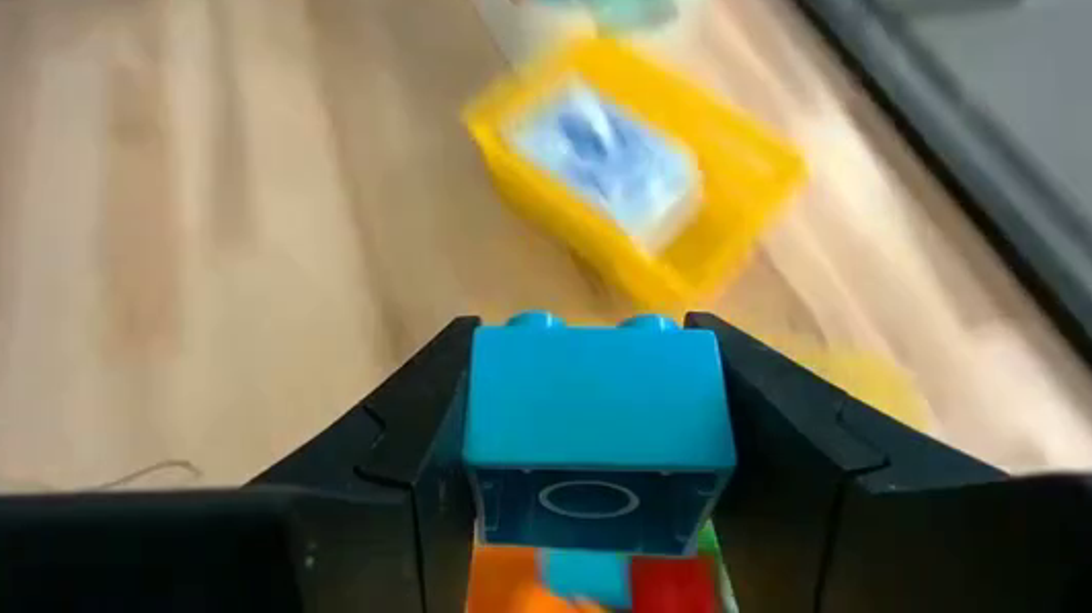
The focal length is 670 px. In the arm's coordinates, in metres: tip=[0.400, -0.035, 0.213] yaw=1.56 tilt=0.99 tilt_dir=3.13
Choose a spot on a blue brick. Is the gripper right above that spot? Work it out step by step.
Blue brick: pixel (594, 396)
Where the gripper would land: (557, 572)
Error right in the image: about -0.002 m
Error up in the image: about -0.016 m (measured in the arm's xy plane; from this camera angle, the point appears above the landing spot)
Image right, in the arm's axes = (cos(yaw), sin(yaw)) = (cos(1.56), sin(1.56)) = (0.011, 1.000)
Image up, in the arm's axes = (-sin(yaw), cos(yaw)) = (-1.000, 0.011)
Move = error right * image right + error up * image up = -0.002 * (0.011, 1.000) + (-0.016) * (-1.000, 0.011) = (0.016, -0.002) m
Target = tip + move = (0.400, -0.035) + (0.016, -0.002) = (0.416, -0.037) m
Length of the move = sqrt(0.016^2 + (-0.002)^2) = 0.016 m
Lined up (within 0.02 m)? 0.016 < 0.02, so yes
